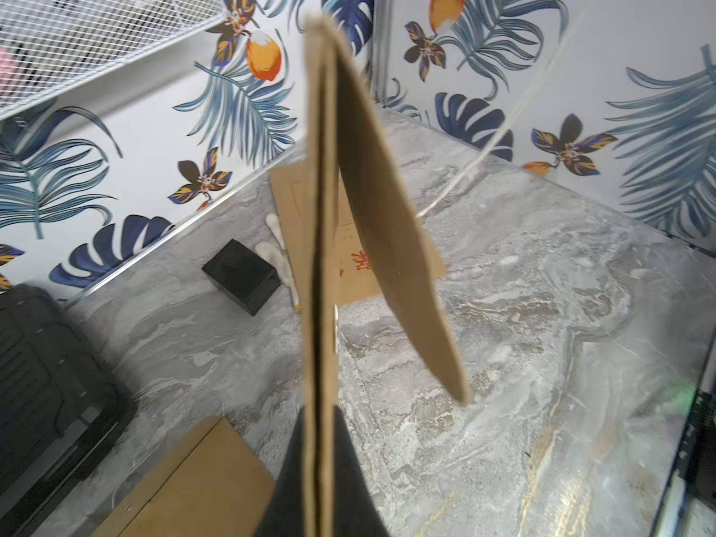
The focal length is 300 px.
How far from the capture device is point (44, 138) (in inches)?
13.14

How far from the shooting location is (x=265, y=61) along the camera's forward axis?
494mm

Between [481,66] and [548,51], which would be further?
[481,66]

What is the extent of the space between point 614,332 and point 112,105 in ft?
2.480

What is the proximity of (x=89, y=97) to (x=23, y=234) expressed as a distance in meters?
0.213

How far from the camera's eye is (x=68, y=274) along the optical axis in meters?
0.452

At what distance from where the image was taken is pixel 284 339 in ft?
1.449

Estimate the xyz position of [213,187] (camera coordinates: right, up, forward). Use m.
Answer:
(-0.289, 0.152, 0.562)

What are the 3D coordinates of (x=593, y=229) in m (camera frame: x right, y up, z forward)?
(0.400, 0.065, 0.567)

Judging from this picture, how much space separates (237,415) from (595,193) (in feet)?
2.427

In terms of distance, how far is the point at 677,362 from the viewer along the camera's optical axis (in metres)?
0.450

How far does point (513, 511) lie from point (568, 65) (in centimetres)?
63.3

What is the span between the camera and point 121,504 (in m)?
0.326

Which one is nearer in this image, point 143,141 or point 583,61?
point 143,141

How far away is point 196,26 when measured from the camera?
27.6 centimetres

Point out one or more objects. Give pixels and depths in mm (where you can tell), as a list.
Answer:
- small black box (242, 276): 449 mm
- brown file bag (321, 233)
- white string (495, 141)

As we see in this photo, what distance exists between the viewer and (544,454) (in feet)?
1.269

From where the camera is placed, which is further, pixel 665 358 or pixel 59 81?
pixel 665 358
